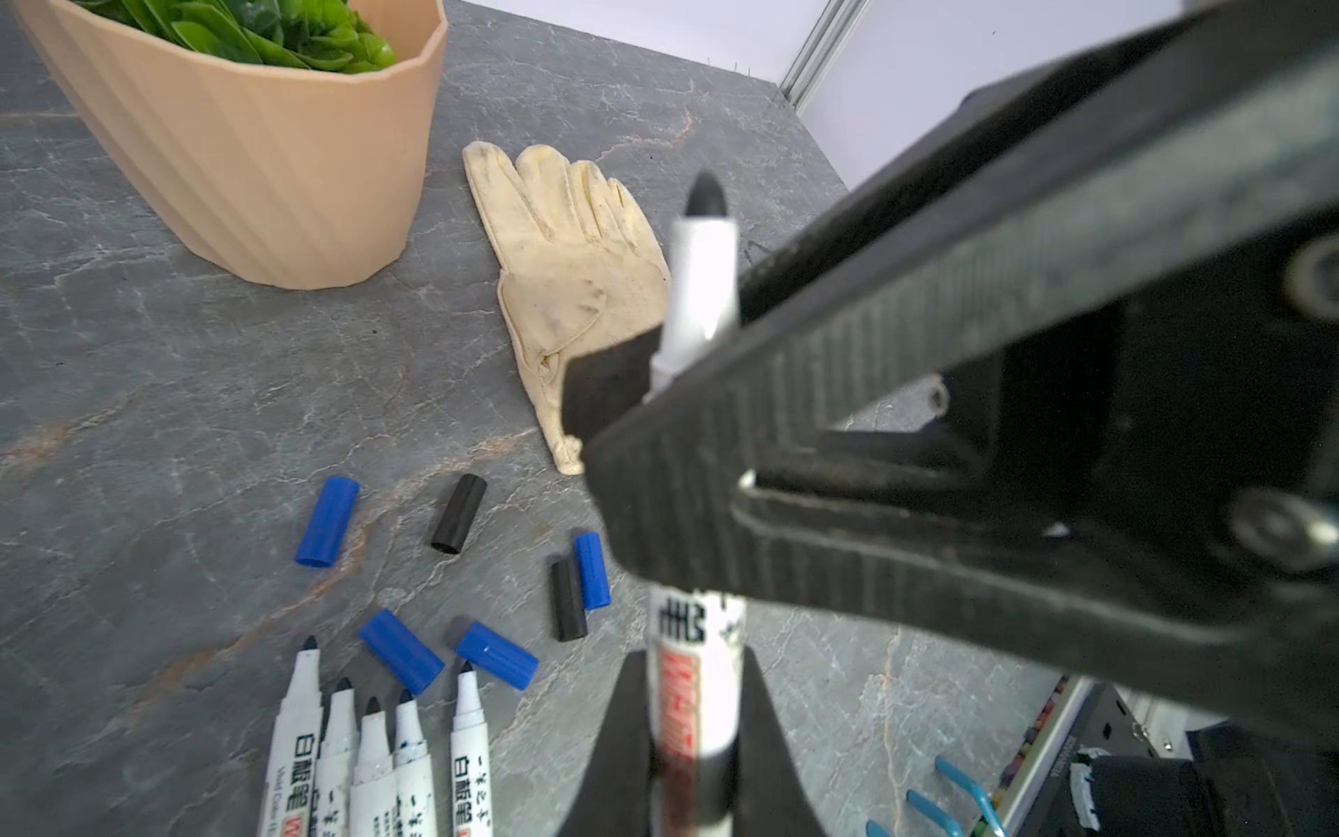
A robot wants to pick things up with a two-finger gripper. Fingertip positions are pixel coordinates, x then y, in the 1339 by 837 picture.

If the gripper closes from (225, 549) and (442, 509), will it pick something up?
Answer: No

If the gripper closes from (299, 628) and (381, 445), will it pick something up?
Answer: Yes

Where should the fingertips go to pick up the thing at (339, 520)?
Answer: [[287, 518], [379, 530]]

